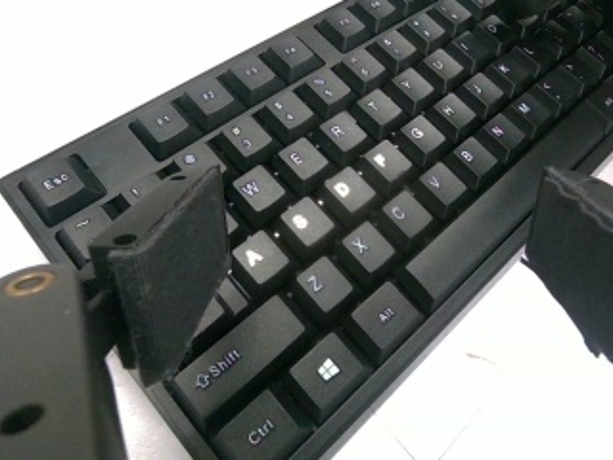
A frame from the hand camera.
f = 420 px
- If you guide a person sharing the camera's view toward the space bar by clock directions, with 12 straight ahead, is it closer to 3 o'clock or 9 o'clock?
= 3 o'clock
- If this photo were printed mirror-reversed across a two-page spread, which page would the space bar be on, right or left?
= left
